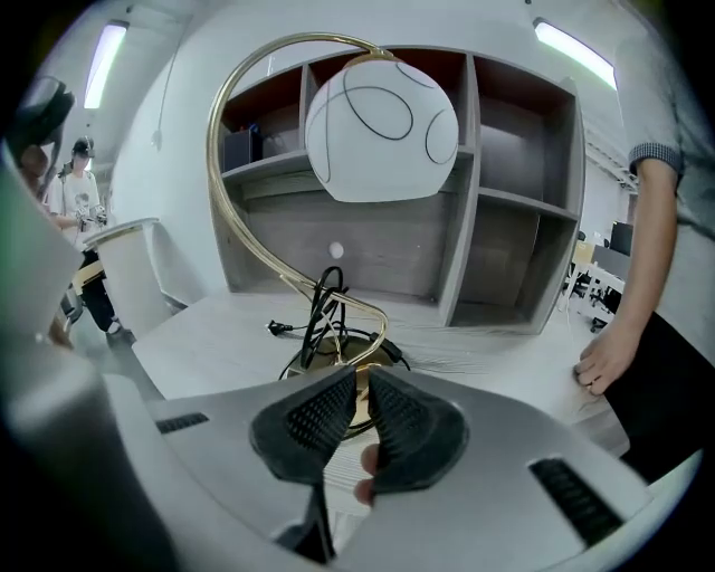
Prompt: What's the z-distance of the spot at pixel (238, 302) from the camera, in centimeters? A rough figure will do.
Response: 40 cm.

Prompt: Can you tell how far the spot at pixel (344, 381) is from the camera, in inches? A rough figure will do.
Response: 4 in.

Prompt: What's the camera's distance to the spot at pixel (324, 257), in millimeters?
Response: 485 mm.

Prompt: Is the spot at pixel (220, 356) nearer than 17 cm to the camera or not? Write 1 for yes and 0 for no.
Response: 0

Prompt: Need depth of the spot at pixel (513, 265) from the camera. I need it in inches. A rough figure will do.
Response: 14 in.

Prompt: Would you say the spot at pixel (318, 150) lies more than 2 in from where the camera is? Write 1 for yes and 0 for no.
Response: 1

